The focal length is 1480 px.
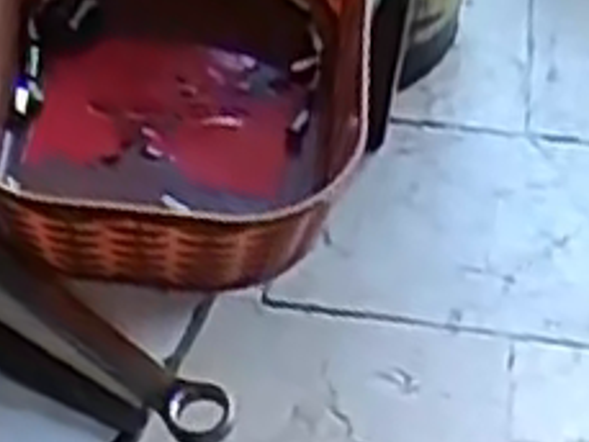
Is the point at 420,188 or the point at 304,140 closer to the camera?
the point at 304,140

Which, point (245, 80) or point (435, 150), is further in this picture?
point (435, 150)

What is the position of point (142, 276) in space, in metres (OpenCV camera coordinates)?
(-0.061, 0.022, 0.594)

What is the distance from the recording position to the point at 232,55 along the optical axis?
67.4 centimetres

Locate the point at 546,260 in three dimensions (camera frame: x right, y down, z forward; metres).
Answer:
(0.154, 0.025, 0.920)

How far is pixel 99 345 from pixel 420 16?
0.42 metres

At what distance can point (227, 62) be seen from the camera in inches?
26.39

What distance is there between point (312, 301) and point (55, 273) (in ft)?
0.99

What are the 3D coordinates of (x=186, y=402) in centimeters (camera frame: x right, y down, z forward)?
(-4.2, 7.0, 56.8)

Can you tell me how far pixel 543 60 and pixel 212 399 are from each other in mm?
505

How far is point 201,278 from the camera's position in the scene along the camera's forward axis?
596 mm

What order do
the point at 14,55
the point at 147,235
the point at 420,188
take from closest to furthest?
the point at 147,235
the point at 14,55
the point at 420,188

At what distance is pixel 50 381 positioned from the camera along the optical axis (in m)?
0.57

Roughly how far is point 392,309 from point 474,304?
5.0cm

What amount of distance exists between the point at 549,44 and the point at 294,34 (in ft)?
1.22

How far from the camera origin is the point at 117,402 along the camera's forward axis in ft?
1.88

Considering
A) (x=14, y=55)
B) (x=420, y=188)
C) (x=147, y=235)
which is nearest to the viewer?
(x=147, y=235)

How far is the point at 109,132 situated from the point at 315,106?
0.299 ft

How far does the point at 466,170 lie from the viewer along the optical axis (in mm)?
945

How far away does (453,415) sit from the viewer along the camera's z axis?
2.779 ft

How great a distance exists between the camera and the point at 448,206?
928 mm

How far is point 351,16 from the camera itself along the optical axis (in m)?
0.65

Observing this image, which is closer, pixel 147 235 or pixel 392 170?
pixel 147 235
